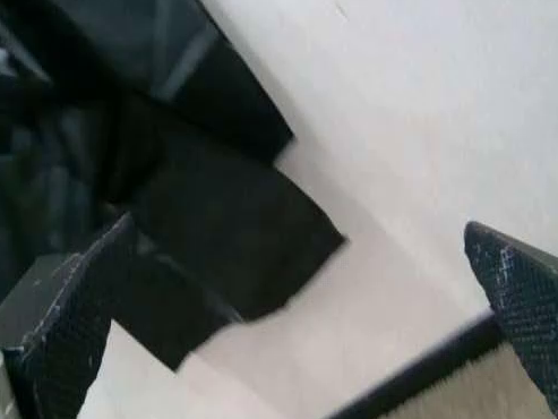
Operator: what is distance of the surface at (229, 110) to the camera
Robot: 34.5 centimeters.
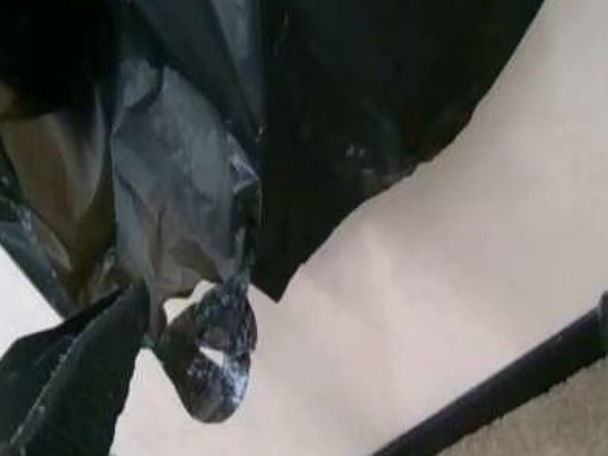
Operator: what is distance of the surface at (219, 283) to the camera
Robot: 22.4 centimeters.
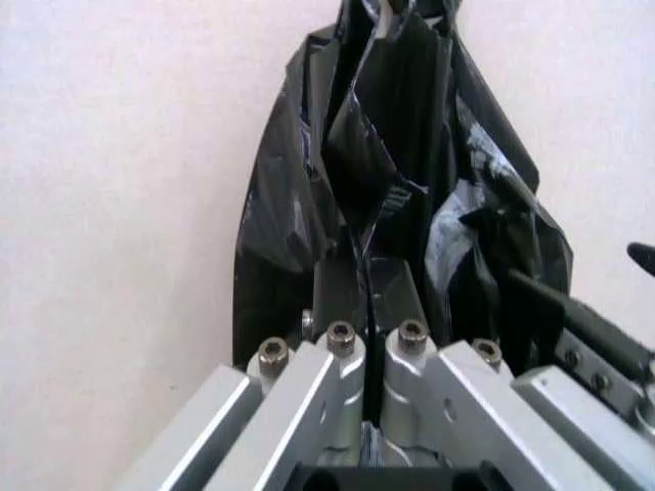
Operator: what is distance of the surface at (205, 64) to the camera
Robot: 24.8 centimeters.
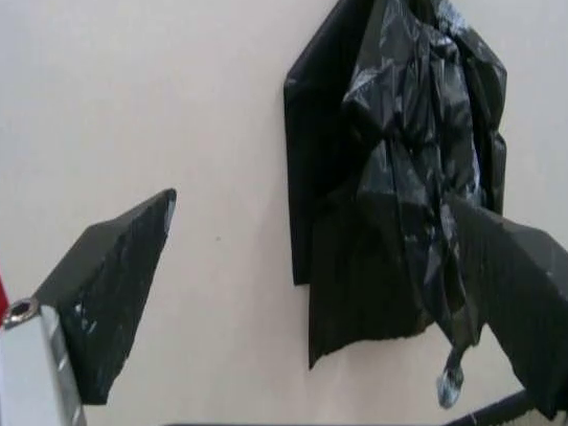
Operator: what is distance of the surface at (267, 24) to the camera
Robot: 43.5 centimeters.
